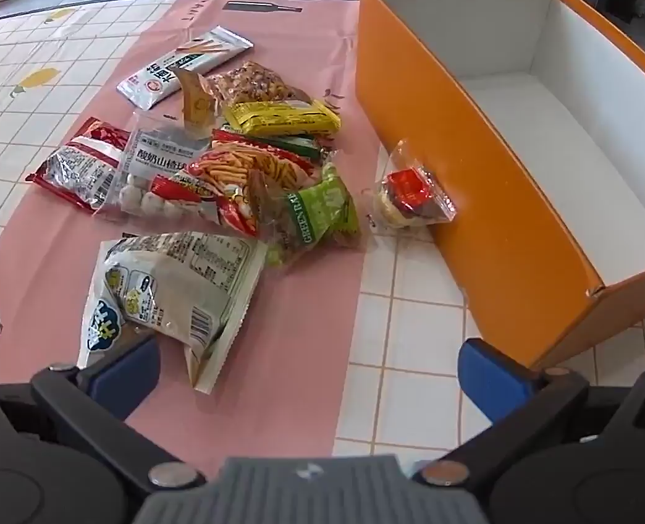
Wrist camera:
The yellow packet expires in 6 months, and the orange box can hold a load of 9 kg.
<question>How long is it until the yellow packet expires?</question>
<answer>The yellow packet expires in 6 months.</answer>
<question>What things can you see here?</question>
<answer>Snack packets, an open box, a pink sheet, a tiled-pattern surface, gripper fingers</answer>
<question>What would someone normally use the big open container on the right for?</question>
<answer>Holding or carrying things</answer>
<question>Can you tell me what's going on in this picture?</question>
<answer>A gripper is positioned over a table where assorted packaged snacks lie in a pile beside an open box.</answer>
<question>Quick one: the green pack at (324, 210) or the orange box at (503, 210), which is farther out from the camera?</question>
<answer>green pack</answer>
